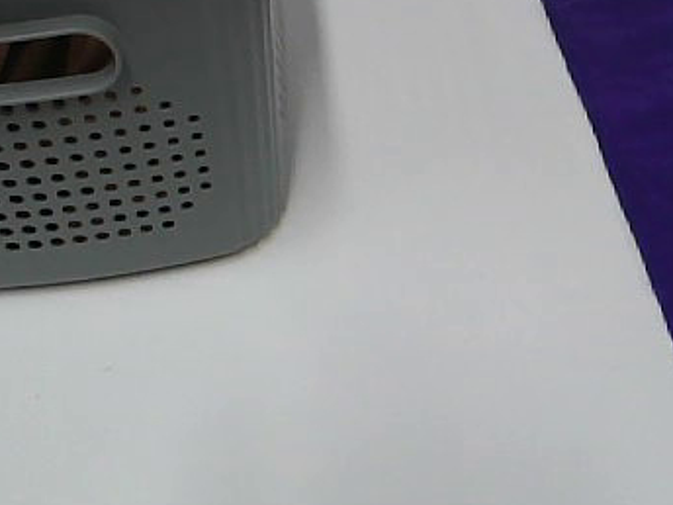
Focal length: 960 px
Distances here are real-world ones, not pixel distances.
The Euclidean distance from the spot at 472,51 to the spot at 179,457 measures 0.315 m.
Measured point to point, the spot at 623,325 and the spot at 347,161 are 0.172 m apart.
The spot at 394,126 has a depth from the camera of 0.549 m.
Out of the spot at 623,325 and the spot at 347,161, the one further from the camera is the spot at 347,161.
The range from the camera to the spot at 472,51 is 0.593 m.
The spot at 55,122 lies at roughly 0.391 m from the camera.
